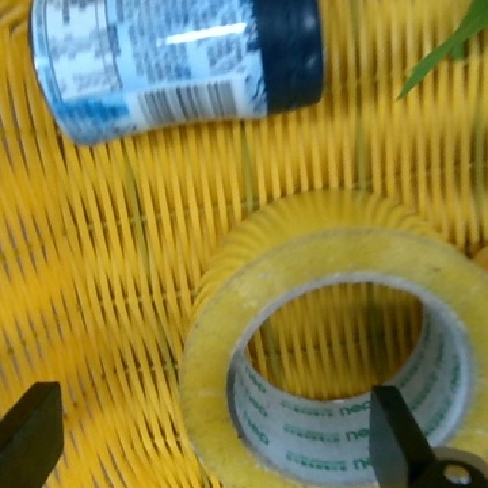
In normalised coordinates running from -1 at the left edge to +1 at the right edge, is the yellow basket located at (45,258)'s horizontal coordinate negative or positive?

negative

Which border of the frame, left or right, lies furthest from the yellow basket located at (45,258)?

right

